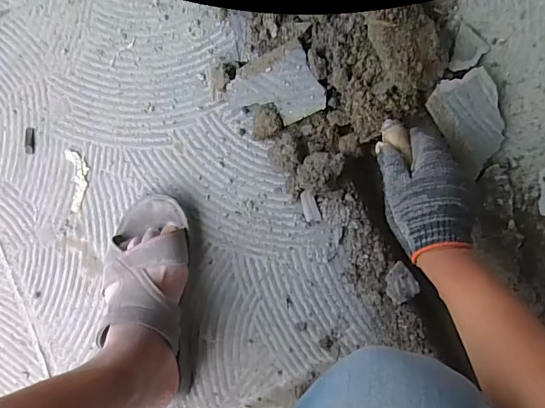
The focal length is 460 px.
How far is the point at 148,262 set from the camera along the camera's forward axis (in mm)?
538

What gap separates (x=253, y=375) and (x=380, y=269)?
206 millimetres

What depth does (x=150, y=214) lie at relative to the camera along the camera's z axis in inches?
22.18

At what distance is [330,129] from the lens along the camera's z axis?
1.787 ft

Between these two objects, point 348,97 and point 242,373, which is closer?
point 348,97

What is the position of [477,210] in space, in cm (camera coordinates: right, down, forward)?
(23.5, 0.7, 52.3)

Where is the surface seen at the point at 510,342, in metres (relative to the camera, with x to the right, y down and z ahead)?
(0.183, 0.107, 0.351)

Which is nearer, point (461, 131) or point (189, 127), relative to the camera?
point (461, 131)

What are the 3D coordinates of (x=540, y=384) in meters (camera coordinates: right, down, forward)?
(0.190, 0.128, 0.323)

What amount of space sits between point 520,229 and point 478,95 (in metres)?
0.158

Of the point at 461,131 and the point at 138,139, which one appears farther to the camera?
the point at 138,139

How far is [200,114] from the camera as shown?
1.887 feet

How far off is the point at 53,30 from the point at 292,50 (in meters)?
0.324

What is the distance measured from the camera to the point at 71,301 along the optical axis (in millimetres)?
600

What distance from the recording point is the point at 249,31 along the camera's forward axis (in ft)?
1.787

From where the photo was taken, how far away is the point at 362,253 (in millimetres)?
547

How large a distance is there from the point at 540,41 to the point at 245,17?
1.114 feet

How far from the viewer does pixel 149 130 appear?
58.4 cm

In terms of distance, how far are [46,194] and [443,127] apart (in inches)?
19.87

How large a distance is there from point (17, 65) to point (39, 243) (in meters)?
0.237

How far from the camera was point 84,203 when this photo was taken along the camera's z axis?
0.596 m
